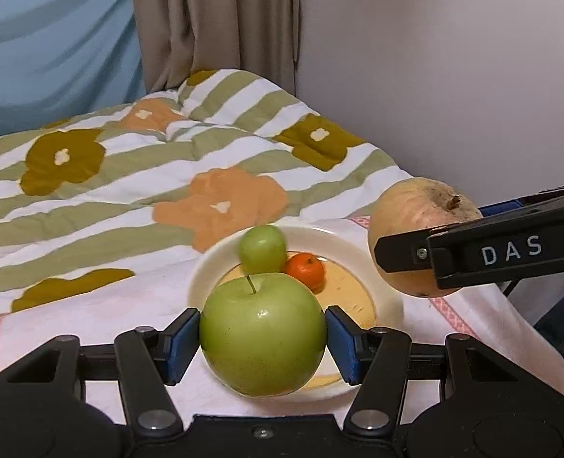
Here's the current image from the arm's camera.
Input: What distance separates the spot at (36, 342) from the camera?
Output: roughly 0.290 metres
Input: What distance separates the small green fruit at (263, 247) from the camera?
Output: roughly 0.344 metres
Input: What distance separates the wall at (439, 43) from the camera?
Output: roughly 0.832 metres
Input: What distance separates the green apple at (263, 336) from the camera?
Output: roughly 0.122 metres
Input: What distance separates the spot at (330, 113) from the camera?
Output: roughly 1.373 metres
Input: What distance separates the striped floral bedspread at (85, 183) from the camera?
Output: roughly 0.760 metres
